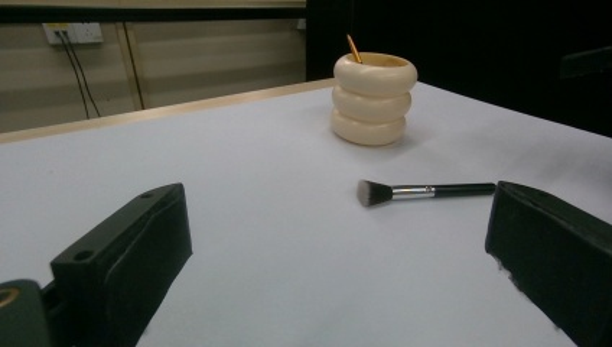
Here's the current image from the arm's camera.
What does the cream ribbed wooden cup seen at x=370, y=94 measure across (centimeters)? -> Approx. 9.5 cm.
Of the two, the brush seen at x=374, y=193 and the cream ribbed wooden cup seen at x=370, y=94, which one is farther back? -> The cream ribbed wooden cup.
